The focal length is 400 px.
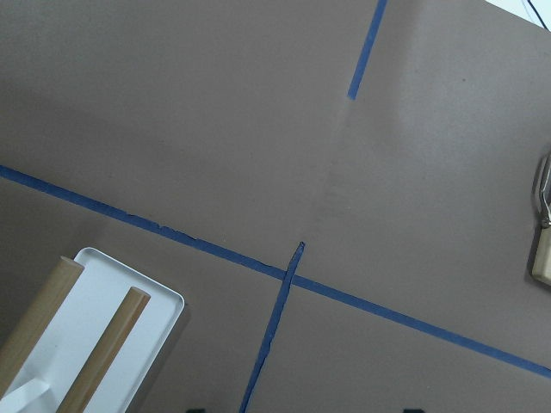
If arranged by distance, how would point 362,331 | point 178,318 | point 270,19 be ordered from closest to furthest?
1. point 178,318
2. point 362,331
3. point 270,19

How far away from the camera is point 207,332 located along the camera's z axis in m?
0.37

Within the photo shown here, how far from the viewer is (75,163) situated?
37.6cm

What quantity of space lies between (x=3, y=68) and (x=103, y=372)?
1.003 feet

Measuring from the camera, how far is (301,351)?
1.255 ft

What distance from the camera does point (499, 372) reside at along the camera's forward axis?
1.351ft

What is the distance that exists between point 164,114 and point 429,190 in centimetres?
28.8

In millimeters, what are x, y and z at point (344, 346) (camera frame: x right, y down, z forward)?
(67, 134, 390)

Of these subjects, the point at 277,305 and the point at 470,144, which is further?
the point at 470,144

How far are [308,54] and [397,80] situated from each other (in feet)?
0.34

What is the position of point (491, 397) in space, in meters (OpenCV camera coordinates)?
(0.219, 0.193, 0.406)

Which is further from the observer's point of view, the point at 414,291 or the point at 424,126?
the point at 424,126

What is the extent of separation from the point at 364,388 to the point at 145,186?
0.29 metres

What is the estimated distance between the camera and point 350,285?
0.40m

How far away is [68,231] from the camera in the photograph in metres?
0.37

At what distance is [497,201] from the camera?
0.44 meters

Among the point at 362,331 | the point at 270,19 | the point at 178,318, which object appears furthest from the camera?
the point at 270,19

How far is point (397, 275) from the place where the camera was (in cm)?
41.1

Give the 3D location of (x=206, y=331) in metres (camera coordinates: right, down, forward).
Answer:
(-0.065, 0.114, 0.371)

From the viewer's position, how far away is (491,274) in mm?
428

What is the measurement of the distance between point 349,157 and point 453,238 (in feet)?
0.46

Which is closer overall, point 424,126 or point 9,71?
point 9,71

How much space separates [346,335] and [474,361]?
0.14m
